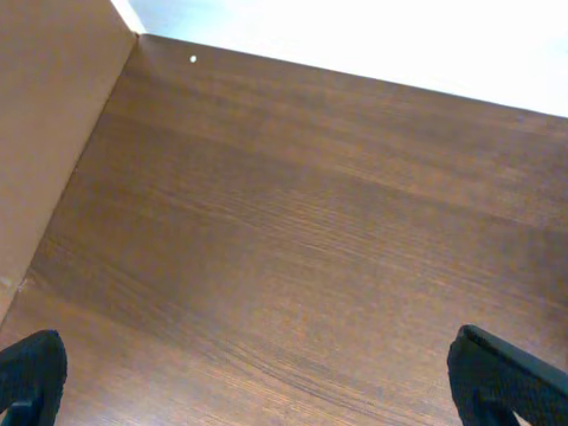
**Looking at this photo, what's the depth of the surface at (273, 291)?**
0.478 m

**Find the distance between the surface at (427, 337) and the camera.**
0.443 m

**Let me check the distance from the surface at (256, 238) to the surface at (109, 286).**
0.210 m

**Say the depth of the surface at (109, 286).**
0.504 m

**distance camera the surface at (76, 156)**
0.561 m

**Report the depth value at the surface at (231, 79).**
0.572 m

